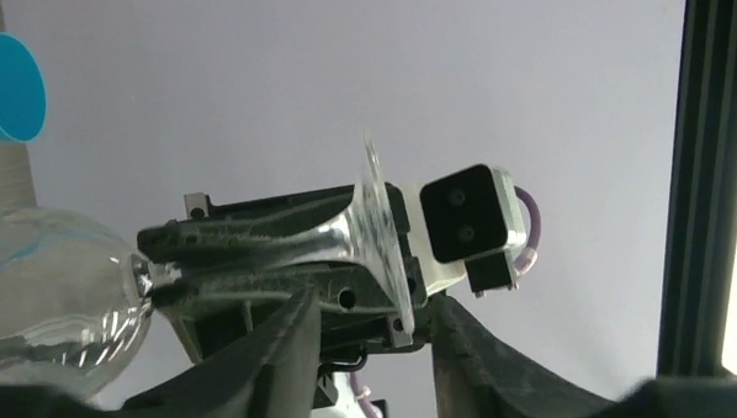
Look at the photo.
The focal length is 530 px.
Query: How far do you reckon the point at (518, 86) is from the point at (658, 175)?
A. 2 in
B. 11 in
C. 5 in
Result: B
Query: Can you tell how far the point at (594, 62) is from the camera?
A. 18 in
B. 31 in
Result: B
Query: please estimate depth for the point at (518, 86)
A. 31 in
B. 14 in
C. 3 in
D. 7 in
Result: A
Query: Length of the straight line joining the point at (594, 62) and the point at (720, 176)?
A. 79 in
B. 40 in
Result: A
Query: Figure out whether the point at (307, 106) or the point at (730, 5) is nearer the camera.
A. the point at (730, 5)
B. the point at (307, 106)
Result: B
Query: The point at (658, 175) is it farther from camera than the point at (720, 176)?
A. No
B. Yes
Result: A
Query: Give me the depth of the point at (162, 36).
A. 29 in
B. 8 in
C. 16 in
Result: A
